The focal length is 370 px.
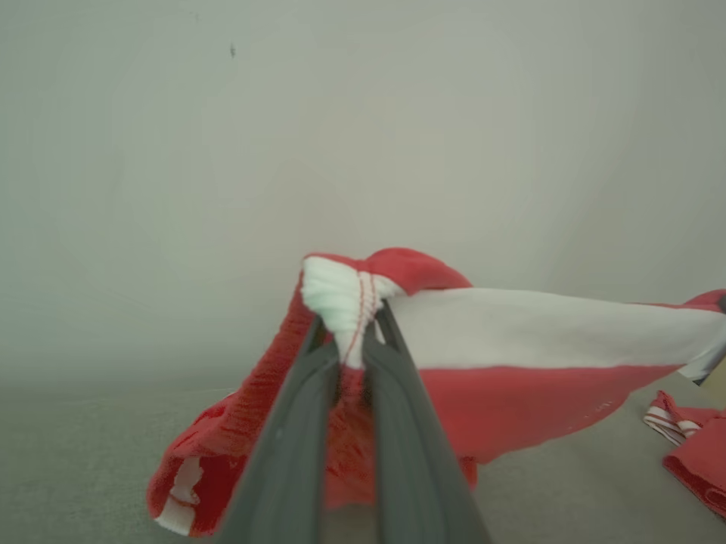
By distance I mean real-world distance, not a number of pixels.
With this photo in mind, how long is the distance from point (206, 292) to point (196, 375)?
0.110m

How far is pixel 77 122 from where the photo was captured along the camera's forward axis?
269mm

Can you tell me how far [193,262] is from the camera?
0.351 m

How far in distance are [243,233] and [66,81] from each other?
17.7 centimetres

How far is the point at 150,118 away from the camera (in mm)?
288

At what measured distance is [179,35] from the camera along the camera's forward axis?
10.76 inches

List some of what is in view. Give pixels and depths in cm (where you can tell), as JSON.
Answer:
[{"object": "garment", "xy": [528, 333]}, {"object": "plain pale wall", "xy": [165, 152], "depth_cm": 30.3}]

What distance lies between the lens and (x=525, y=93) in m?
0.414

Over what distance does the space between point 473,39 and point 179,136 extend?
0.295 m

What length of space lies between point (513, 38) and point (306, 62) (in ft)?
0.724

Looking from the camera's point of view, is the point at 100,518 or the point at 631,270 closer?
the point at 100,518

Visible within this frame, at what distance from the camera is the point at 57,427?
238 mm

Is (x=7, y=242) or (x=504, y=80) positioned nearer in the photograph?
(x=7, y=242)

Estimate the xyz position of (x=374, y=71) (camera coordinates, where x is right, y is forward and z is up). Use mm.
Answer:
(11, 342, 187)

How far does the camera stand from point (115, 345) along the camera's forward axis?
35.4cm

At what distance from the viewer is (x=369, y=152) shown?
0.374m

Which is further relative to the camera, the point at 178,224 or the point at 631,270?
the point at 631,270

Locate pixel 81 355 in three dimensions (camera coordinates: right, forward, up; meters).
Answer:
(-0.285, 0.344, -0.084)
